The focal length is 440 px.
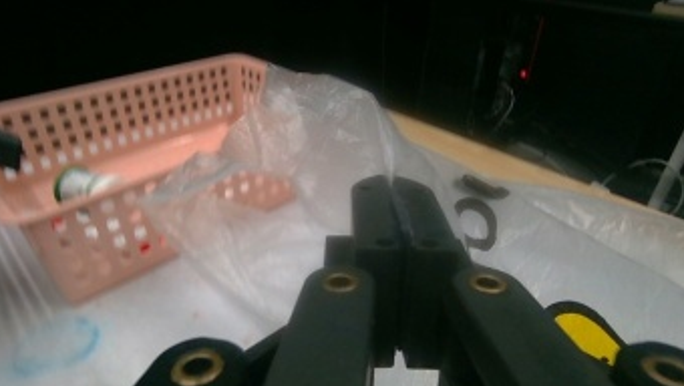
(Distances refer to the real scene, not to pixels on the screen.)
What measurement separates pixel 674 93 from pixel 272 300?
1.663 meters

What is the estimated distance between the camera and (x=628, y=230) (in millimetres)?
349

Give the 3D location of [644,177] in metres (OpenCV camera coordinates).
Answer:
(1.112, -0.055, 1.567)

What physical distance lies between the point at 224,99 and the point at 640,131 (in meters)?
1.585

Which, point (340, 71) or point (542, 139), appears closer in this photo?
point (340, 71)

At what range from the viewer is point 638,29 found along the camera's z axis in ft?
2.928

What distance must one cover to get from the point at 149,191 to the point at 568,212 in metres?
0.344

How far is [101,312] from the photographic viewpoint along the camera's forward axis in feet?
0.991

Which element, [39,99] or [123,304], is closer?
[123,304]

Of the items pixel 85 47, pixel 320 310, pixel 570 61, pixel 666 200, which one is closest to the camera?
pixel 320 310

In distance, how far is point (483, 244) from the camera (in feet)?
1.168

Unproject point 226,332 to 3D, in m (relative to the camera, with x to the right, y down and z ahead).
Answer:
(-0.075, 0.091, 0.285)

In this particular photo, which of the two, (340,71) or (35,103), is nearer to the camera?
(35,103)

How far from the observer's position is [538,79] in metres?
1.954

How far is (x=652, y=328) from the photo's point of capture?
269mm

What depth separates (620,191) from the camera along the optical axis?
1.660 m

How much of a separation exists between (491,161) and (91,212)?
410 mm

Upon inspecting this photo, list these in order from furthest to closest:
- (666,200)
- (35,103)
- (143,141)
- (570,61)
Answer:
(570,61) > (666,200) > (143,141) > (35,103)

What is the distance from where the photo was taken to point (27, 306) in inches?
12.05

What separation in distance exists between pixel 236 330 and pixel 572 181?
38.6 centimetres

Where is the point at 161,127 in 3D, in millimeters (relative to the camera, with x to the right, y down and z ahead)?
(-205, -74, 504)

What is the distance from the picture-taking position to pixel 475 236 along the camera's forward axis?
366 mm

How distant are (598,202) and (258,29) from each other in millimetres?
1185
